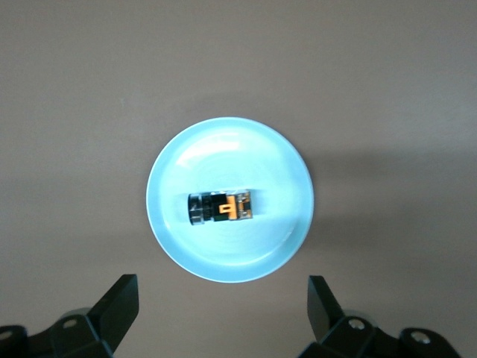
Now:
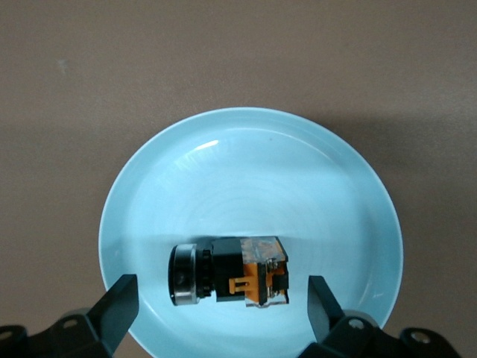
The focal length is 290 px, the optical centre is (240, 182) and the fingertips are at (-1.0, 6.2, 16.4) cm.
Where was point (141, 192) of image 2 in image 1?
[168, 168]
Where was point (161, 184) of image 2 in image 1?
[179, 163]
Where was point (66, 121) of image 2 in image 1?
[124, 132]
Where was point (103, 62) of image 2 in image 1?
[145, 98]
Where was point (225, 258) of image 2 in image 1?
[217, 196]
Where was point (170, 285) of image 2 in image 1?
[189, 212]
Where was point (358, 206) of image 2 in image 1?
[288, 167]
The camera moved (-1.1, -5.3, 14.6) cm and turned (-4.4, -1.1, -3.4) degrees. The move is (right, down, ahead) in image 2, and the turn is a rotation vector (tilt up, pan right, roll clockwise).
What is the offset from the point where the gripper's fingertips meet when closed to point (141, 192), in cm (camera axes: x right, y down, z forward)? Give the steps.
In image 1: (168, 168)
Lens distortion: small
Corrected for the turn = (168, 168) rotated by (4.4, 1.1, 3.4) degrees = (175, 142)
Shift in y = 142 - 192 = -50 px
Pixels from centre = 142 - 182 = -40 px
Depth = (focal length × move down - pixels from centre × move ahead) / shift = (290 × (-5.3) - (-40) × 14.6) / (-50) = (-1537 - (-584)) / (-50) = -953 / (-50) = 19.1 cm
Right of the camera = (x - centre x) × depth / focal length = (141 - 240) × 19.1 / 290 = -6.5 cm
Down from the camera = (y - centre y) × depth / focal length = (192 - 182) × 19.1 / 290 = 0.7 cm
From the fingertips = (right, down, depth) - fingertips = (-6.5, 0.7, 19.1) - (-1.0, 6.2, 16.4) = (-5.5, -5.5, 2.7) cm
Would closing now pinch that exact spot? no
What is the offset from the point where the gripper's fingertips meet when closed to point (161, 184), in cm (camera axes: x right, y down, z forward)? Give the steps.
In image 1: (179, 163)
Lens distortion: small
Corrected for the turn = (179, 163) rotated by (4.4, 1.1, 3.4) degrees = (186, 137)
Shift in y = 137 - 184 = -47 px
Pixels from centre = 137 - 182 = -45 px
Depth = (focal length × move down - pixels from centre × move ahead) / shift = (290 × (-5.3) - (-45) × 14.6) / (-47) = (-1537 - (-657)) / (-47) = -880 / (-47) = 18.7 cm
Right of the camera = (x - centre x) × depth / focal length = (161 - 240) × 18.7 / 290 = -5.1 cm
Down from the camera = (y - centre y) × depth / focal length = (184 - 182) × 18.7 / 290 = 0.1 cm
From the fingertips = (right, down, depth) - fingertips = (-5.1, 0.1, 18.7) - (-1.0, 6.2, 16.4) = (-4.1, -6.1, 2.3) cm
Would closing now pinch that exact spot? no
